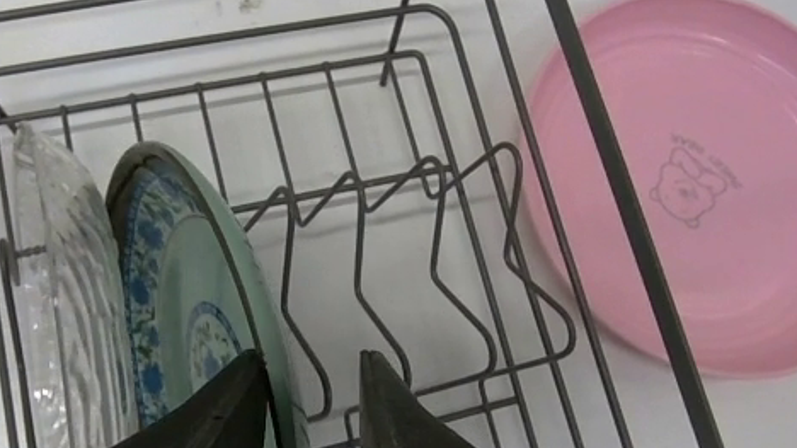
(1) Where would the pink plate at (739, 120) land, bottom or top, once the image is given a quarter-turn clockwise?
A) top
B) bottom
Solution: B)
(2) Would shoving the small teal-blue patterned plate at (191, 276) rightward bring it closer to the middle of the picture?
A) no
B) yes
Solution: B)
